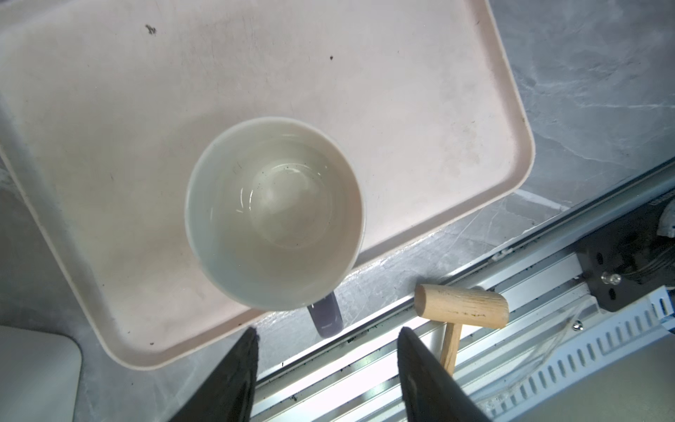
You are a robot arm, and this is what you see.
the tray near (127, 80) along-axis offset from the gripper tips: 15 centimetres.
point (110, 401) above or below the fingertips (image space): Below.
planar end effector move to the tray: 15 centimetres to the left, 9 centimetres up.
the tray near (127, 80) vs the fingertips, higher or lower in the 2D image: Higher.
